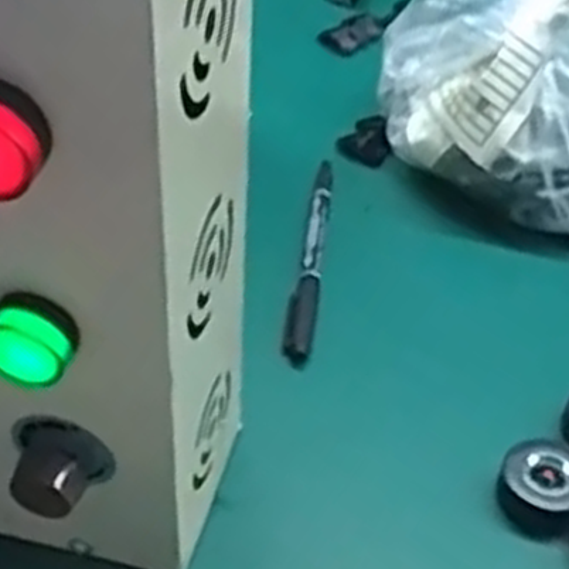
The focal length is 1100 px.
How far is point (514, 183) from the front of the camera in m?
0.563

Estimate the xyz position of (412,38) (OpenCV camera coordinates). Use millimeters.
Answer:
(68, -131, 604)

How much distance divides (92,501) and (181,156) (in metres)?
0.185

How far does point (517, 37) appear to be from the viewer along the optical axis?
0.551 metres

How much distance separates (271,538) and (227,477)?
1.32 inches

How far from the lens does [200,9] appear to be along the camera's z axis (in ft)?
0.938

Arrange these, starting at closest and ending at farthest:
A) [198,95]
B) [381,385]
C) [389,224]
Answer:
[198,95] < [381,385] < [389,224]

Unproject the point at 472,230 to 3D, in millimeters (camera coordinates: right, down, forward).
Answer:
(99, -28, 594)

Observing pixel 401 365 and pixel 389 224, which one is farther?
pixel 389 224

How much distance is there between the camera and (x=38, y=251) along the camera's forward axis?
13.31 inches

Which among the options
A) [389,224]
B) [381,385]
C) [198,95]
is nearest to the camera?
[198,95]

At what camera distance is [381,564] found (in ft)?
1.472

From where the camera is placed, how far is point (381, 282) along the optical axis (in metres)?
0.556

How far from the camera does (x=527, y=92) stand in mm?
548

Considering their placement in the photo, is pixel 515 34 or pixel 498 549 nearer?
pixel 498 549

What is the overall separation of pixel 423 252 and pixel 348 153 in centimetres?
7.9

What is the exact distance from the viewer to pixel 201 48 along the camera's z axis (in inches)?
11.60

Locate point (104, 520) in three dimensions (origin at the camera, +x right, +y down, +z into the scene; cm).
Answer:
(-7.2, 9.4, 43.1)

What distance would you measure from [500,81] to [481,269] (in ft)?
0.310

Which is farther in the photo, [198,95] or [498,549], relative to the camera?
[498,549]

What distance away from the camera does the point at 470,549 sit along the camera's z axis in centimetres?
45.6

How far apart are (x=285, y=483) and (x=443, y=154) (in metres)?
0.197

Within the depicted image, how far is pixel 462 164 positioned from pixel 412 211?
0.042m
